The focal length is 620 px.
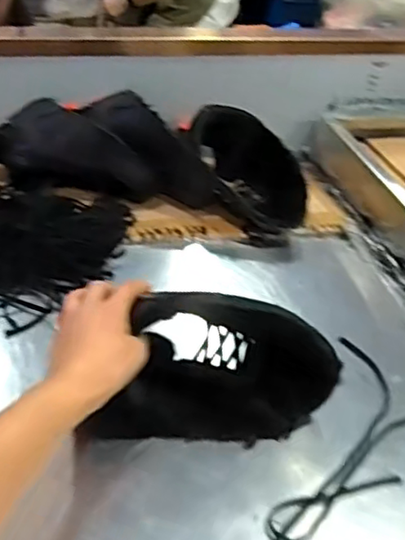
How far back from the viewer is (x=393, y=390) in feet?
2.06

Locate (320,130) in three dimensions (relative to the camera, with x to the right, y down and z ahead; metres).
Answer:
(0.177, -0.212, 0.926)

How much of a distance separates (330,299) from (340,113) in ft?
1.13

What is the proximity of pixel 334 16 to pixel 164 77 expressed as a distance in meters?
1.25

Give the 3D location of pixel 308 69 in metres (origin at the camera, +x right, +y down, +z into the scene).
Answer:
(0.163, -0.312, 0.942)

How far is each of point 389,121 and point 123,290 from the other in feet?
2.02

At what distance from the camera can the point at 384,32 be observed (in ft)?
6.53

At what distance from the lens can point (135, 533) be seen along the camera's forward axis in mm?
495

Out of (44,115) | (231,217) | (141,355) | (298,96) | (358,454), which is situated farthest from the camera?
(298,96)

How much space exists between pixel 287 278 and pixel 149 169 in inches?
8.94

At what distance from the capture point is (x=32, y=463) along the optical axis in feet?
1.32

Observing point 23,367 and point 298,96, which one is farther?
point 298,96

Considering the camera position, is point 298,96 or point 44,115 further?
point 298,96

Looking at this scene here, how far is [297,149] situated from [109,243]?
39.6cm

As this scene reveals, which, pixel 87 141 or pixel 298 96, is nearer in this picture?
pixel 87 141

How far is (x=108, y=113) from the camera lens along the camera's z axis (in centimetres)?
76.1

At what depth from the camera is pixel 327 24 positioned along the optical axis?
203.1cm

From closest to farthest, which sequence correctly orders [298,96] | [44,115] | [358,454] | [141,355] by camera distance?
[141,355]
[358,454]
[44,115]
[298,96]

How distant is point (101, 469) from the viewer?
0.53m

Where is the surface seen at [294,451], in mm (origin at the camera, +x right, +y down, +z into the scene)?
(80, 158, 565)

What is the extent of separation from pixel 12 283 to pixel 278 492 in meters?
0.33

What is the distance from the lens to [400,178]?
0.86 metres

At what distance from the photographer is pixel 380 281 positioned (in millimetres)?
754
